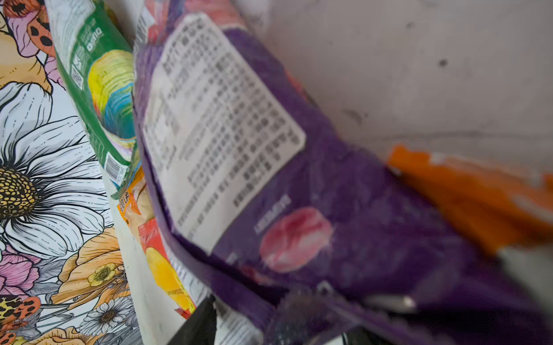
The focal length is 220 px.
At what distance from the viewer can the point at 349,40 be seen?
70 millimetres

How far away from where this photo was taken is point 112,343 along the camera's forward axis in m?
0.683

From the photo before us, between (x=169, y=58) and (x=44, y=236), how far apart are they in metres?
0.546

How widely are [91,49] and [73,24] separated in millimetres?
18

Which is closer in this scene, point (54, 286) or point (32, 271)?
point (32, 271)

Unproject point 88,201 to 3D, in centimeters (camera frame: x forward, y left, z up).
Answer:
(45.0, 37.6, -5.5)

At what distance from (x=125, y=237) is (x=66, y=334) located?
38.4cm

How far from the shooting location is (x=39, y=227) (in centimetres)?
40.9

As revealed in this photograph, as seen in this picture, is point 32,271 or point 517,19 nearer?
point 517,19

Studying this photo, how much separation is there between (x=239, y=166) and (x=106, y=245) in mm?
619

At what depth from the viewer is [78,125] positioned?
388mm

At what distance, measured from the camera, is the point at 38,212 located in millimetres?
397

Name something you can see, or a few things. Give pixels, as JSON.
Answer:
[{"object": "purple packet", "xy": [311, 178]}]

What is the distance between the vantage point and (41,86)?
0.338 m

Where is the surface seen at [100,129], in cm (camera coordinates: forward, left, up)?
(17.5, 13.5, 3.1)

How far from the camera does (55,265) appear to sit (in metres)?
0.459

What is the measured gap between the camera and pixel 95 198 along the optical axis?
457 millimetres

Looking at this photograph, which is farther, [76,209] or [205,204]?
[76,209]
